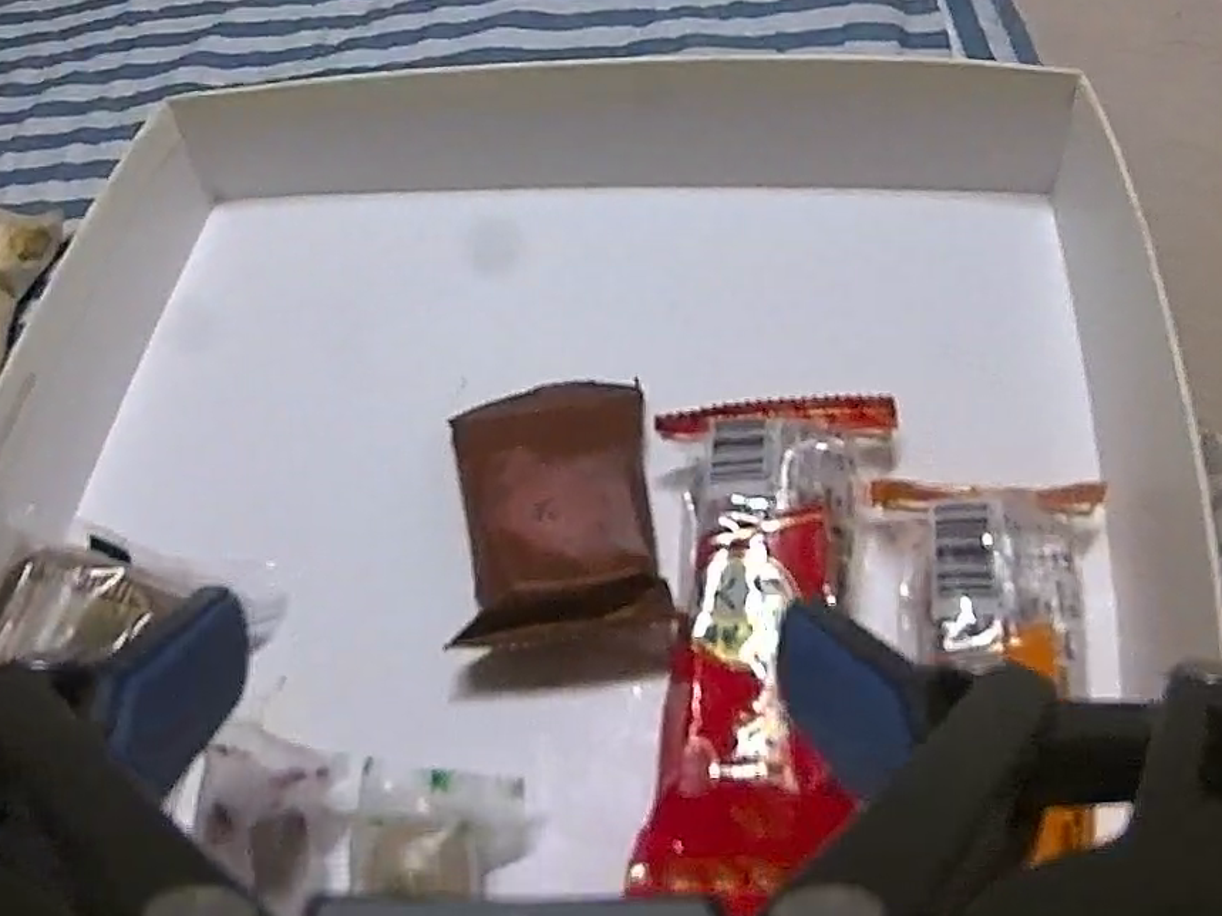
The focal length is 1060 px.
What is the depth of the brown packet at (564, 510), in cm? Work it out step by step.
Real size ≈ 4.8 cm
Endpoints: (466, 524), (648, 499)
Apparent size = sqrt((648 - 466)^2 + (524 - 499)^2) = 184 px
Distance = focal length * real size / apparent size = 1060 * 4.8 / 184 = 27.7 cm
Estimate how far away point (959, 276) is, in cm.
30.9
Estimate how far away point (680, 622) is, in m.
0.24
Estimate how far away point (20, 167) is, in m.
0.43
